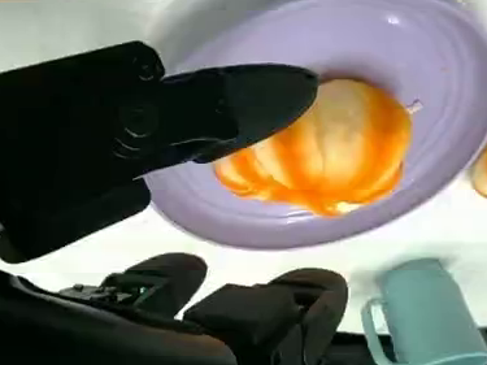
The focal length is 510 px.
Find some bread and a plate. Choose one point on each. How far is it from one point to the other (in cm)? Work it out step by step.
Bread: pixel (333, 161), depth ≈ 24.8 cm
Plate: pixel (442, 62), depth ≈ 25.8 cm
Difference across the image ≈ 7.8 cm
Depth difference = 25.8 - 24.8 = 1.0 cm
Straight-line distance = √(difference across the image² + depth difference²) = √(7.8² + 1.0²) = 7.9 cm
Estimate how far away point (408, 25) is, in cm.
23.3
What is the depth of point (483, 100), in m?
0.271
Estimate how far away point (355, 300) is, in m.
0.503
